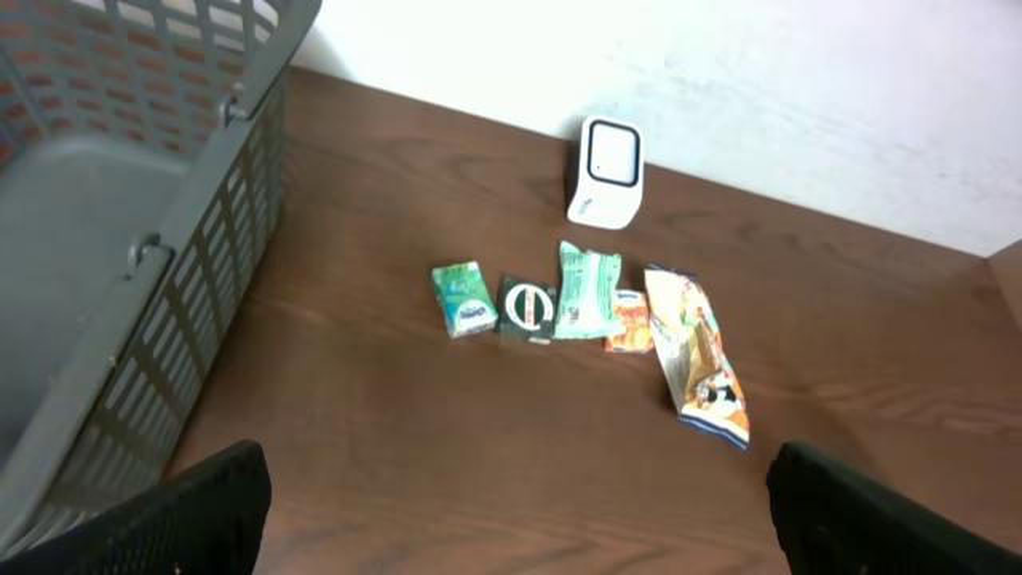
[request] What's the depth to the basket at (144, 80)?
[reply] Approx. 18.3 inches.
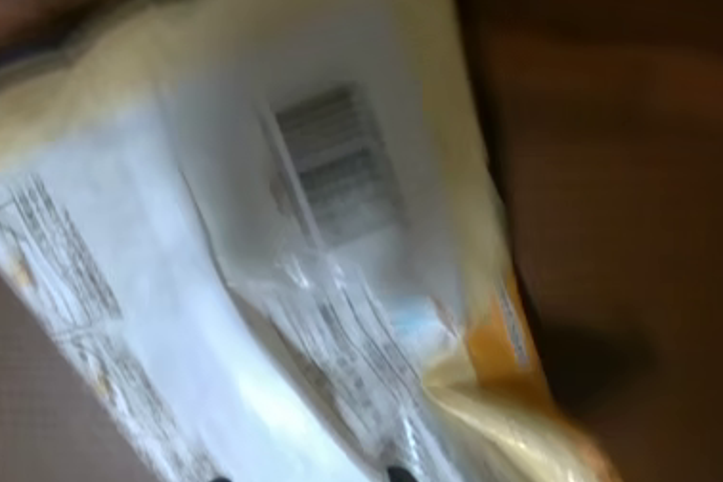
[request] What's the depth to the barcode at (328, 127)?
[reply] Approx. 5.4 inches.
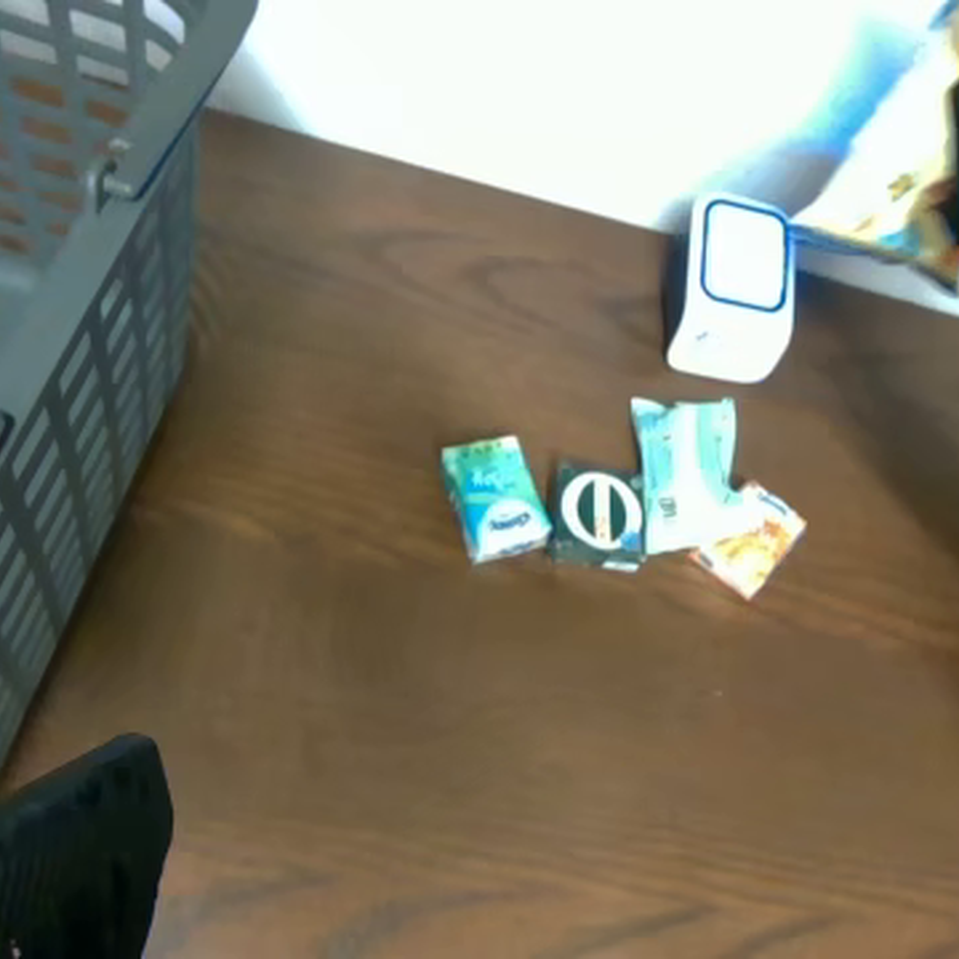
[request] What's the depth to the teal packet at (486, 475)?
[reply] Approx. 21.9 inches.
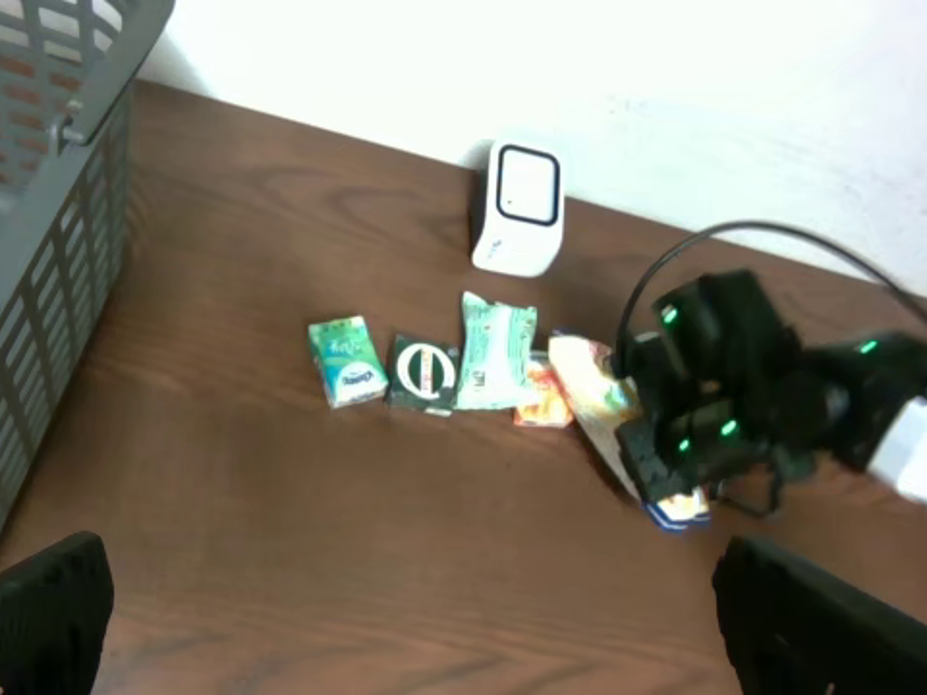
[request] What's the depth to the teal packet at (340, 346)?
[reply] Approx. 21.9 inches.
